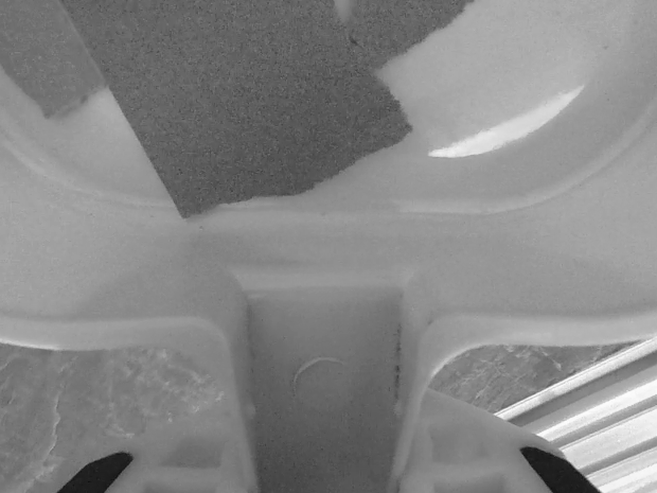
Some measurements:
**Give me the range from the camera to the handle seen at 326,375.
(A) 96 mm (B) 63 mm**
(B)

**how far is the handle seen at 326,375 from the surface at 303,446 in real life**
14 mm

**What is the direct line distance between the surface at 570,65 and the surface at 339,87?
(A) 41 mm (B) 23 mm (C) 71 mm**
(A)

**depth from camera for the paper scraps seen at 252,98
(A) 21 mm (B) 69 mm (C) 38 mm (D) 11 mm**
(B)

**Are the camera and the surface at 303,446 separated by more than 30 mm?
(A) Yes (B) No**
(A)

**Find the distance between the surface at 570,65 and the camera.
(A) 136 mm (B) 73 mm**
(B)

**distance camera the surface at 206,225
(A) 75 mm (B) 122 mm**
(A)

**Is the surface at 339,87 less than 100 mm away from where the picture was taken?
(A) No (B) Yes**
(B)

